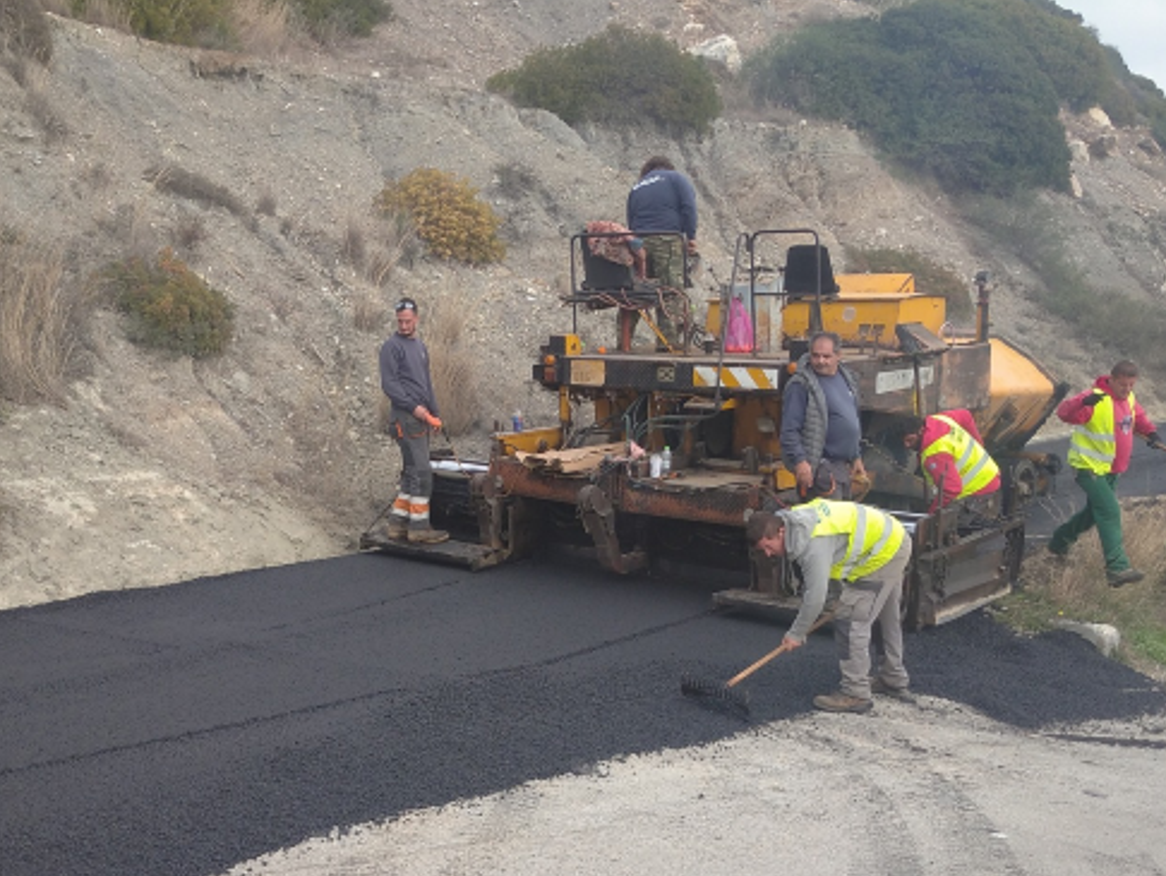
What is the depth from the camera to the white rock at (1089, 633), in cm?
890.6
